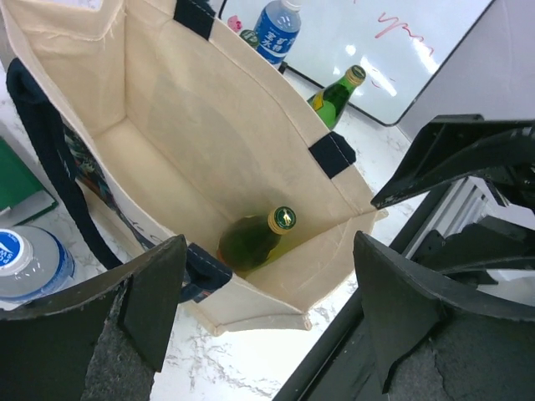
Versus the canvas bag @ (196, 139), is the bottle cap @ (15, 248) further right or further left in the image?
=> left
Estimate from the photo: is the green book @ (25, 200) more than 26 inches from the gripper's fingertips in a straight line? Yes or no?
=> no
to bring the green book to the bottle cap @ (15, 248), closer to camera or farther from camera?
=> closer
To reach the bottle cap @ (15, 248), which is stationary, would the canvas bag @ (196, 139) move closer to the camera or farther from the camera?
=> closer
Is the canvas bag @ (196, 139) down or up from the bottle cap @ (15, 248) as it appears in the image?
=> up
